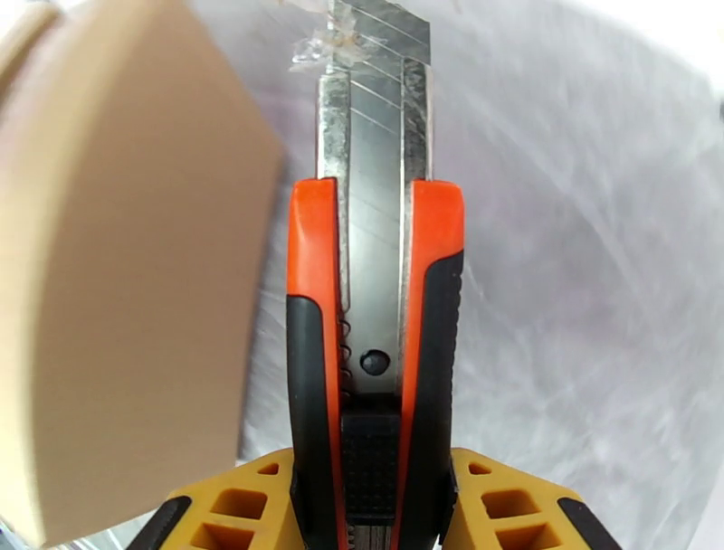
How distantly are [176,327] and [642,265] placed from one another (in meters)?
0.319

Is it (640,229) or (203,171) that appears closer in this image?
(203,171)

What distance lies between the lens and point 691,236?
0.249 meters

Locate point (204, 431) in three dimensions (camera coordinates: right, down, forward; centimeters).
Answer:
(-9.1, 8.5, 18.0)

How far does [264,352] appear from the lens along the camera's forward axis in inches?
9.58

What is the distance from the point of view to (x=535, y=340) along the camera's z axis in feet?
0.780

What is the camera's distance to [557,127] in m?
0.273

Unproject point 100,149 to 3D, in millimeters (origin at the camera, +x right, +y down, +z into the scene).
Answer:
(-91, -42, 98)

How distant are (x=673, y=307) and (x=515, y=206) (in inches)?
6.58

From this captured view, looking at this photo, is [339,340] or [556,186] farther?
[556,186]

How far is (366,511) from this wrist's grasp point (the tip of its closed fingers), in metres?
0.021

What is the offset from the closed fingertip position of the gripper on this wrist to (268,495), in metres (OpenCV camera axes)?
(-0.023, -0.004, -0.023)

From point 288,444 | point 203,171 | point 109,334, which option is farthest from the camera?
point 288,444

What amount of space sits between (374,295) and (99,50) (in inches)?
5.26

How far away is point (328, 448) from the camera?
0.067 metres

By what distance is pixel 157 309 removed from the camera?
142mm

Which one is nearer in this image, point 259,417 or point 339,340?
point 339,340

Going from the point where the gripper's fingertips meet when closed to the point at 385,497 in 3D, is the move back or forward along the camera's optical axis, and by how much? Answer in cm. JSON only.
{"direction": "back", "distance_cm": 2.1}

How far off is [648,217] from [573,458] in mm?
204

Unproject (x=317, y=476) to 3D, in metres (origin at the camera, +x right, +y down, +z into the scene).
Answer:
(-0.011, 0.040, 0.068)

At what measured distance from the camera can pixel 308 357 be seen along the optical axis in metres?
0.064

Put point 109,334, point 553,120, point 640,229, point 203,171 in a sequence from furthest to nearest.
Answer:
point 553,120
point 640,229
point 203,171
point 109,334

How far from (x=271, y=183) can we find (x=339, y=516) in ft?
0.709

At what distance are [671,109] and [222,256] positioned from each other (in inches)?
17.81

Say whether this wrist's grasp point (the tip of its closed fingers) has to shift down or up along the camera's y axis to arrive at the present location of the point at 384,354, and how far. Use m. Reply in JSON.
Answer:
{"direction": "up", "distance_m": 0.035}

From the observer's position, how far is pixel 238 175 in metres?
0.199

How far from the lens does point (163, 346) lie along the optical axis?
14.7cm
